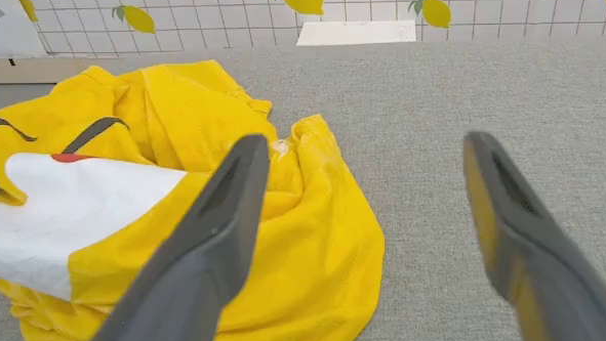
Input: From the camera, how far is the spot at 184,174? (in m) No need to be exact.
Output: About 0.23 meters
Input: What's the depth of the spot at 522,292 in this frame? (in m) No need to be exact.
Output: About 0.08 meters
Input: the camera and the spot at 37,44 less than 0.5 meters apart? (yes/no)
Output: No
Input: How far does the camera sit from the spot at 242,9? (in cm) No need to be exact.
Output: About 95 centimeters
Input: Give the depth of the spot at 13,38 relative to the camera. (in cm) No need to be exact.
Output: About 109 centimeters
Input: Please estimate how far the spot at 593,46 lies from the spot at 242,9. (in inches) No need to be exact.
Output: About 28 inches
